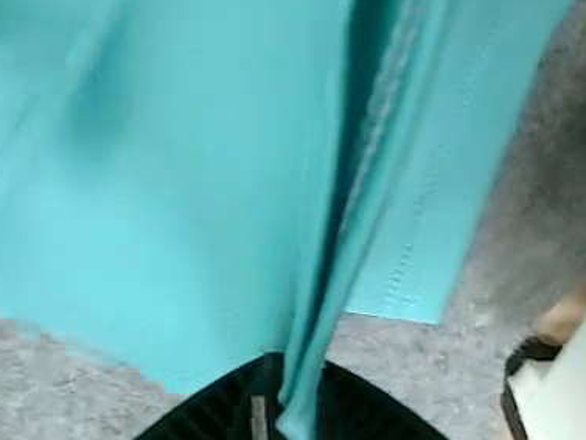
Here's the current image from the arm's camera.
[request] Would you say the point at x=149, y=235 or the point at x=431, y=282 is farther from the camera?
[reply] The point at x=431, y=282
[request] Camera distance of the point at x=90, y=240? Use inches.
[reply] 7.1 inches
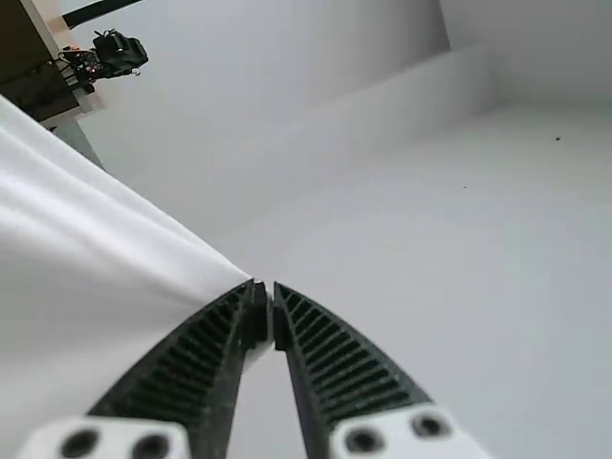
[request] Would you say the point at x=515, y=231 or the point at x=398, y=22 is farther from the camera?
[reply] The point at x=398, y=22
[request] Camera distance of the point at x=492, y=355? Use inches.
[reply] 14.3 inches
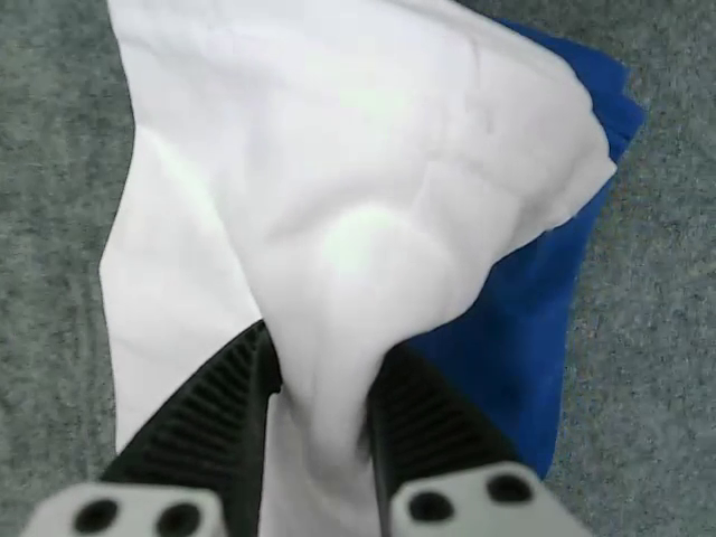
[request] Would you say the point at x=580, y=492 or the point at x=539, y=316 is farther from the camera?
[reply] The point at x=580, y=492
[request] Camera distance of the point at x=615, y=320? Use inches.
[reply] 11.8 inches
